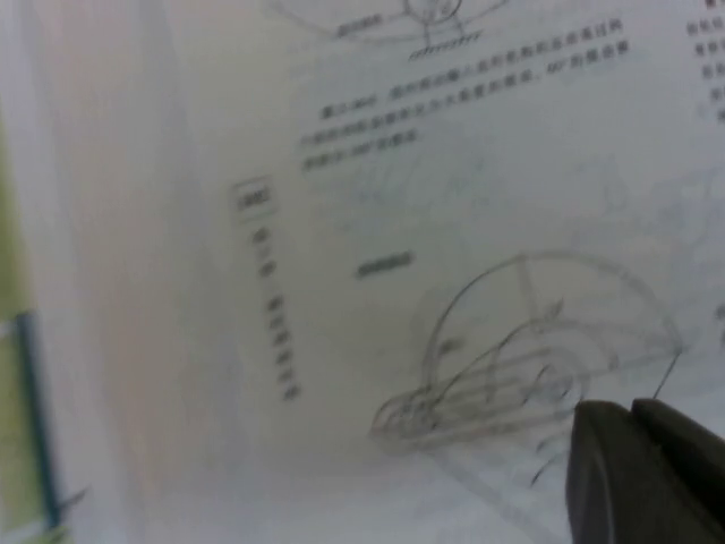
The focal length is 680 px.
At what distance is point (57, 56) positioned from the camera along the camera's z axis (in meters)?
0.190

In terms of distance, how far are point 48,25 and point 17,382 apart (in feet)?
0.328

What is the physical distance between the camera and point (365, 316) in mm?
166

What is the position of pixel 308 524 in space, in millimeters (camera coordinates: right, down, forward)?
(-11, 56, 158)

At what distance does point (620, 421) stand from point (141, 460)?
0.110 meters

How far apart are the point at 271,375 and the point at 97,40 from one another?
0.106m

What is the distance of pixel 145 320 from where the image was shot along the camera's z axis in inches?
6.70

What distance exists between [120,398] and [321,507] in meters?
0.055

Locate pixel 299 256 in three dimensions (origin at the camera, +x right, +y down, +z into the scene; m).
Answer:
(-0.015, -0.006, 0.171)

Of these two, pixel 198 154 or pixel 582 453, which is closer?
pixel 582 453

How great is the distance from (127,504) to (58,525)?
0.60 inches

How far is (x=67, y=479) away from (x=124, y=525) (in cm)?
1.7

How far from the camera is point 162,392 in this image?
0.166 metres

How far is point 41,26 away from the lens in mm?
192

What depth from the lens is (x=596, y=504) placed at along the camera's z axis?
0.097m

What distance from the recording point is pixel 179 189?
6.99 inches

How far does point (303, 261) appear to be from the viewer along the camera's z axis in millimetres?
171

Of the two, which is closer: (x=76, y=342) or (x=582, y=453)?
(x=582, y=453)

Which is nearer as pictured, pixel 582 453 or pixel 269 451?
pixel 582 453

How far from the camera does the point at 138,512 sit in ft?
0.518

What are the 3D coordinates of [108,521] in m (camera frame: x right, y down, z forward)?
(-0.057, 0.055, 0.157)
